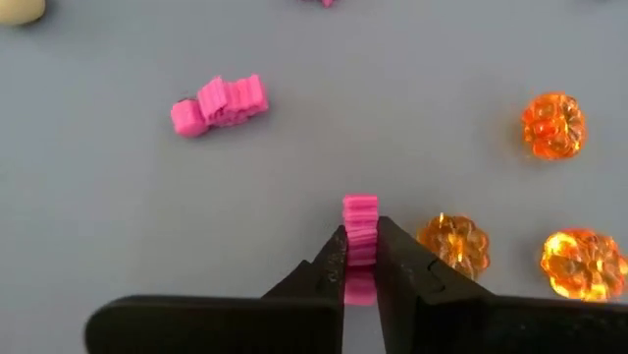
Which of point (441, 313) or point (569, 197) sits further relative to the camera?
point (569, 197)

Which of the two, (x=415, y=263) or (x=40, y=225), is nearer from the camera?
(x=415, y=263)

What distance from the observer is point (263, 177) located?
0.378ft

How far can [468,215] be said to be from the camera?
4.40 inches

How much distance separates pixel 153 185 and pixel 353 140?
0.075 metres

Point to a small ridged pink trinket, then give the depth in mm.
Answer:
[360, 225], 98 mm

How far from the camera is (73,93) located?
0.401 ft

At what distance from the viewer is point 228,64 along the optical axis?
12.4 cm

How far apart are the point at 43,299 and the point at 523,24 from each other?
0.674 feet

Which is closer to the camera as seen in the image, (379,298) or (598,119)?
(379,298)

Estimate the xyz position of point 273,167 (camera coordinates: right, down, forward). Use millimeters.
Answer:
(-16, -5, 116)

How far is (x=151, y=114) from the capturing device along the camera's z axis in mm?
120

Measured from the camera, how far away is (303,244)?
0.111 metres

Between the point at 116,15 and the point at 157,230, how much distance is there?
91mm

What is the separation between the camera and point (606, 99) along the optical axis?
0.120m

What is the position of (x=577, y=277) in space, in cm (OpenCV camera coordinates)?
(8.3, 3.1, 10.1)

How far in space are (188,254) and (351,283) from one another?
58mm

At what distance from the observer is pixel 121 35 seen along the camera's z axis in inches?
5.00
